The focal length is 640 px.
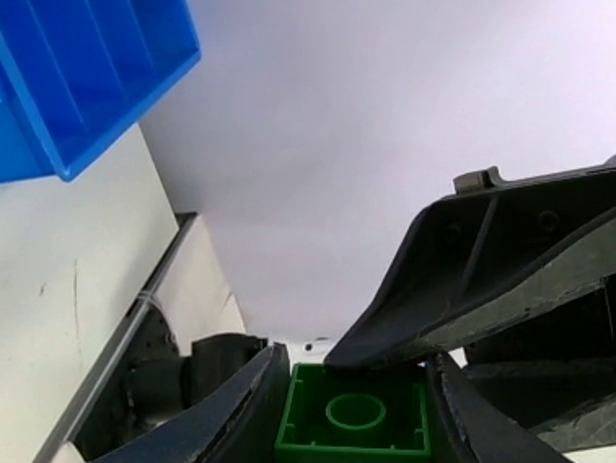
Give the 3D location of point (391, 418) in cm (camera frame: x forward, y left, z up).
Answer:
(13.3, -1.8, -4.0)

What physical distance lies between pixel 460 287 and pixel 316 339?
2.657ft

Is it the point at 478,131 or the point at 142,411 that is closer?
the point at 142,411

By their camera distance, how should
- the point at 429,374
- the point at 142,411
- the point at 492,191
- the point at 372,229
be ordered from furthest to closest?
the point at 372,229 > the point at 142,411 > the point at 492,191 > the point at 429,374

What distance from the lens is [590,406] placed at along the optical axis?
6.05 inches

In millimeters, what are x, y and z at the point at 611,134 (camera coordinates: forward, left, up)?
(747, -368, 119)

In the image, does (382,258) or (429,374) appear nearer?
(429,374)

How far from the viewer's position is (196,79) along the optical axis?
0.780 meters

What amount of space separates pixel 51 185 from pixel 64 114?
84 mm

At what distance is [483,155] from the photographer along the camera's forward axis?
30.65 inches

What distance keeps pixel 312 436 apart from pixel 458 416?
0.047 meters

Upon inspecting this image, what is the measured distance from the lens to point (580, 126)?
0.747 meters

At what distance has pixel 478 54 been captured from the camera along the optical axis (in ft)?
2.378

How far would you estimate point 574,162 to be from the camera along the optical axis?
76.8cm

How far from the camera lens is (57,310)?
0.563 metres

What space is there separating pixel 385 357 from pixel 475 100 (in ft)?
2.164

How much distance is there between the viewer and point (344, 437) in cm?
12.6

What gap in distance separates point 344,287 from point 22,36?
53.2 cm

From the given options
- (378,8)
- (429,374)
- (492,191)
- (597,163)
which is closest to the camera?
(429,374)

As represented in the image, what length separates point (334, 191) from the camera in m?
0.834

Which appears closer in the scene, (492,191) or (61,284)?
(492,191)

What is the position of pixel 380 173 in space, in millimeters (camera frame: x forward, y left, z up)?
(814, -93, 73)

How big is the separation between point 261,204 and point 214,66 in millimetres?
184
